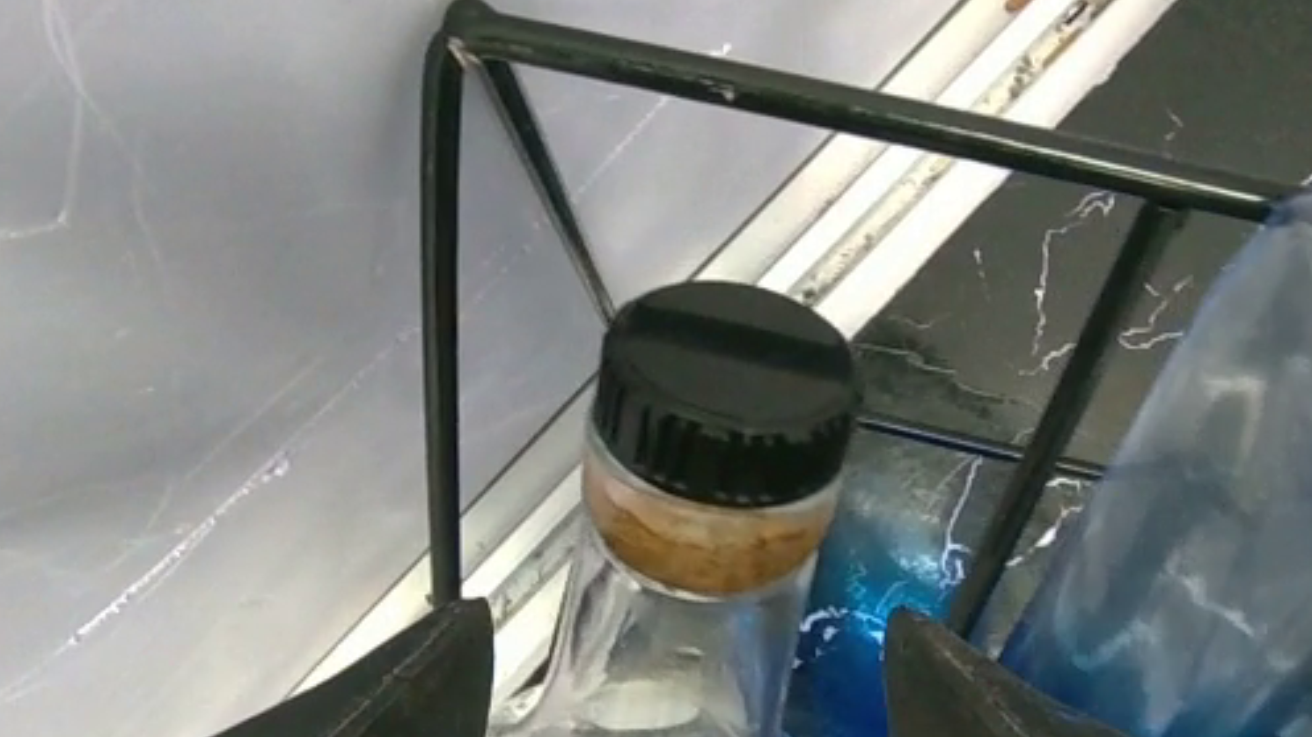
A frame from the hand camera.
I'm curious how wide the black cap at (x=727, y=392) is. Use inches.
1.0 inches

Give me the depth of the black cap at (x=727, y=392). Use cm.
10.4 centimetres

